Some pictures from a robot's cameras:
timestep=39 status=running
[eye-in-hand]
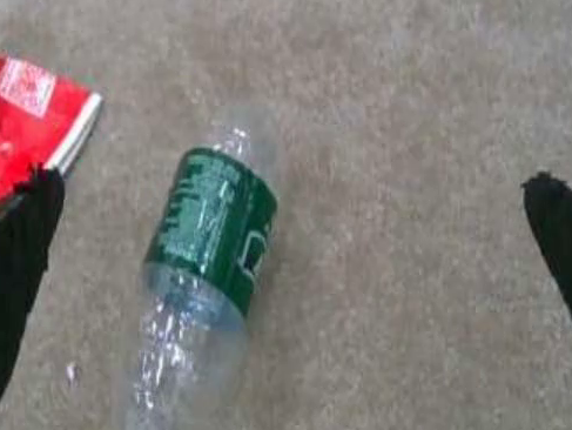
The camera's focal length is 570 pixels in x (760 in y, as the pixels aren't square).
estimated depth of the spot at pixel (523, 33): 16.4in
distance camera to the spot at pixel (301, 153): 14.9in
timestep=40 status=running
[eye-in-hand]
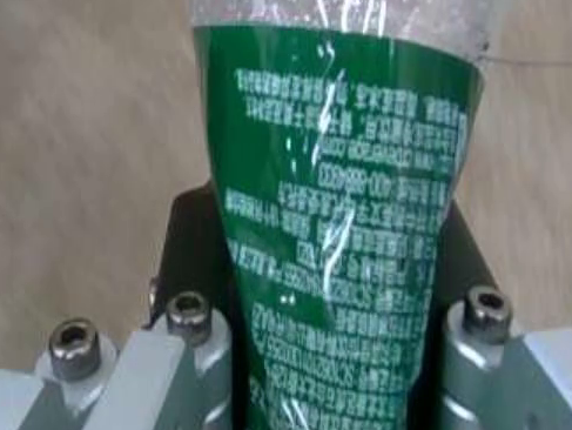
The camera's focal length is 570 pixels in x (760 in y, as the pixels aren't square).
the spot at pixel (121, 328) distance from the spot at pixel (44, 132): 6.1in
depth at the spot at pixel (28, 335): 17.5in
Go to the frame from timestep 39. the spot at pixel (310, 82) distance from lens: 15.9in
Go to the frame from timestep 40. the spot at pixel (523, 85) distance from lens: 20.6in
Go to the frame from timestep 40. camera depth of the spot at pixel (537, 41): 21.1in
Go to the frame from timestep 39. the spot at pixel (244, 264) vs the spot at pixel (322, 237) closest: the spot at pixel (244, 264)
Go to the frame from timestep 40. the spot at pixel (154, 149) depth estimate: 19.3in
